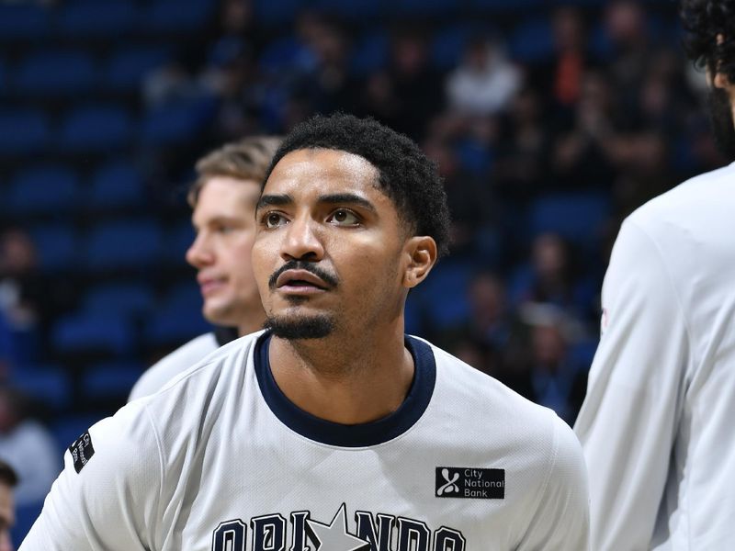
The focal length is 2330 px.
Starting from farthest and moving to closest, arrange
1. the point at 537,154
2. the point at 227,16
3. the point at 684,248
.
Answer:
the point at 227,16
the point at 537,154
the point at 684,248

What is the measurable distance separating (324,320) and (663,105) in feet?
38.8

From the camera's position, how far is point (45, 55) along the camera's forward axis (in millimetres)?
22937

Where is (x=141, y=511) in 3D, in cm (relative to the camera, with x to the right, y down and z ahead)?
(-45, 47, 466)

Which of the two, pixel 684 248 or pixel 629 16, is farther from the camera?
pixel 629 16

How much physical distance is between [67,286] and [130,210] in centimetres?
155

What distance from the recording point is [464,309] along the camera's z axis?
15617mm

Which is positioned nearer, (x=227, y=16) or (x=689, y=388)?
(x=689, y=388)

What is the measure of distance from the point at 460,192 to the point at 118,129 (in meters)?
6.07

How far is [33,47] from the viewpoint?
2328 cm

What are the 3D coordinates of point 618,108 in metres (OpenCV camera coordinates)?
(1.78, -1.18, 16.52)

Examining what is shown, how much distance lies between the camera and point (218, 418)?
484 centimetres

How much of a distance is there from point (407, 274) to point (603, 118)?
11.7 m

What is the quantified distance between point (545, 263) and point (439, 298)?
191 cm

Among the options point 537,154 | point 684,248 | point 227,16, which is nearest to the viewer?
point 684,248

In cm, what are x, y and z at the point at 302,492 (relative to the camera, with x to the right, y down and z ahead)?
(-13, 44, 472)

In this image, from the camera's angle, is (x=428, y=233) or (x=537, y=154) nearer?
(x=428, y=233)

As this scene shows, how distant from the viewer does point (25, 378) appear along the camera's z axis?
16906 mm

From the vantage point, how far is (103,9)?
2331 cm

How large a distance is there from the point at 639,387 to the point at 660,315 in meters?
0.16

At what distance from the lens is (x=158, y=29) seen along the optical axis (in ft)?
75.0

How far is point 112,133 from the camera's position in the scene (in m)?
21.6

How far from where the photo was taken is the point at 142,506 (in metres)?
4.65
